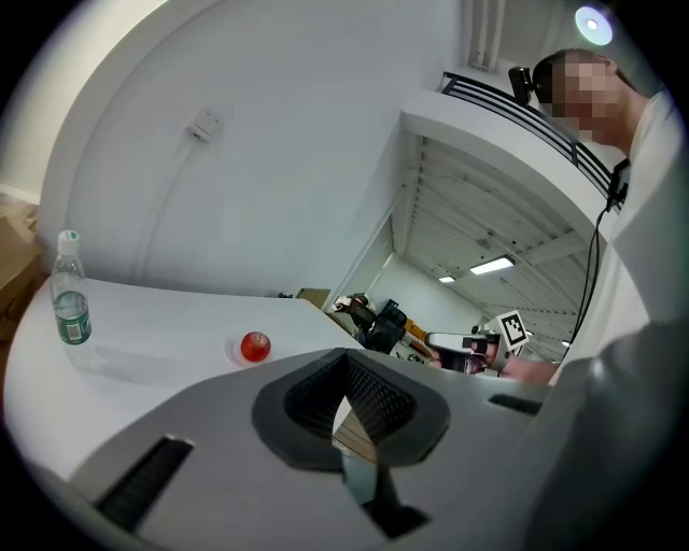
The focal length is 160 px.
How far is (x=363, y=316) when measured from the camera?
245.0cm

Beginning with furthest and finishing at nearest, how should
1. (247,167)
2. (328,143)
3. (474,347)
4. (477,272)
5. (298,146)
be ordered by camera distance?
(477,272)
(328,143)
(298,146)
(247,167)
(474,347)

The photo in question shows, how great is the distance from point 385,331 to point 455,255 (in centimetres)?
262.6

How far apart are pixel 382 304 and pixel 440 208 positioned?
12.118ft

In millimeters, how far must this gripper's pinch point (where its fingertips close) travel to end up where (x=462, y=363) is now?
263

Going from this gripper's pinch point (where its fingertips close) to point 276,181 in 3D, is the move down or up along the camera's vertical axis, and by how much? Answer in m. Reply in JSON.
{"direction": "up", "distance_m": 0.437}

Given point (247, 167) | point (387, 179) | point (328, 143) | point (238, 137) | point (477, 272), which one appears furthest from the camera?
point (477, 272)

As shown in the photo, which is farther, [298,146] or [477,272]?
[477,272]

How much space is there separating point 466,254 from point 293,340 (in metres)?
3.734

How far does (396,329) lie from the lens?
2324mm

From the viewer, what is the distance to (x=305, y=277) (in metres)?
1.256

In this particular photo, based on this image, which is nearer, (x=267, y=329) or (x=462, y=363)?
(x=462, y=363)

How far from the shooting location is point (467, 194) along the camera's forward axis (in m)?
1.597

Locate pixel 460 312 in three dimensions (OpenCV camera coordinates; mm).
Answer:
(4056, 1403, 4949)

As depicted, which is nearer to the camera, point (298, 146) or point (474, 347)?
point (474, 347)

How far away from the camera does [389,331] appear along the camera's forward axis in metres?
2.336

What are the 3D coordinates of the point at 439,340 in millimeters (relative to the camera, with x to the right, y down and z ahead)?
(167, 120, 251)

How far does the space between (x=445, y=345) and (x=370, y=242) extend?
6.204ft

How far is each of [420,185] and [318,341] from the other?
7.978 ft

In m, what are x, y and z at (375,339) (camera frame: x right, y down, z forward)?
(0.456, 1.021, 2.356)

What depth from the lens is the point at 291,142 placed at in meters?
0.528

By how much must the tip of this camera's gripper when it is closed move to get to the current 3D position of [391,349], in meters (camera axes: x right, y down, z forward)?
(0.713, 1.147, 2.248)

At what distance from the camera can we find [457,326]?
493.5 cm

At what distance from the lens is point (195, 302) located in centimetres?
42.0

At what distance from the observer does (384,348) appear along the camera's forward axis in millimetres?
2326

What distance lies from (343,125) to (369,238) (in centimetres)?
145.3

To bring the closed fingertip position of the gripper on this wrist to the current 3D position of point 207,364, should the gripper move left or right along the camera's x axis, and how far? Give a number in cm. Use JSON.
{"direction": "left", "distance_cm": 33.1}
